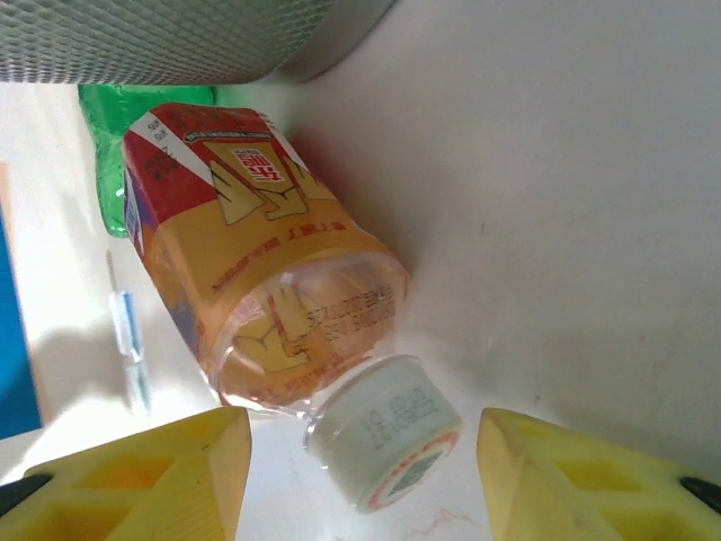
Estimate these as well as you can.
To fit around the white cap at x=384, y=431, the fingers should spread 1.0 inches.
Seen from the camera, of the white cap at x=384, y=431 and the green bottle at x=110, y=107 the further one is the green bottle.
